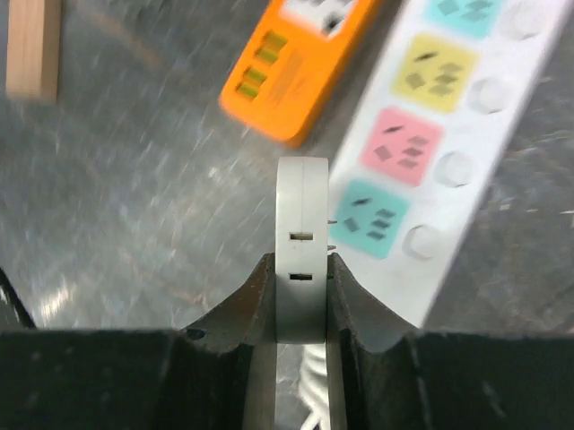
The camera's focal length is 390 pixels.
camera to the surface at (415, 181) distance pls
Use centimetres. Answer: Estimated at 20.1 cm.
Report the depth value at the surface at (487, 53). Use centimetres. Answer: Around 19.5 cm.
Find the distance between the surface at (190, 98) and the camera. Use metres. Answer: The depth is 0.251 m.
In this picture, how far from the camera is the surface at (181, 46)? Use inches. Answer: 9.9 in or so.
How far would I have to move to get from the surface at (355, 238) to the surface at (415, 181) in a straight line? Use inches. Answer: I'd say 1.7 in.
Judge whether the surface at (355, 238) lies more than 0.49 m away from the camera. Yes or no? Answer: No.
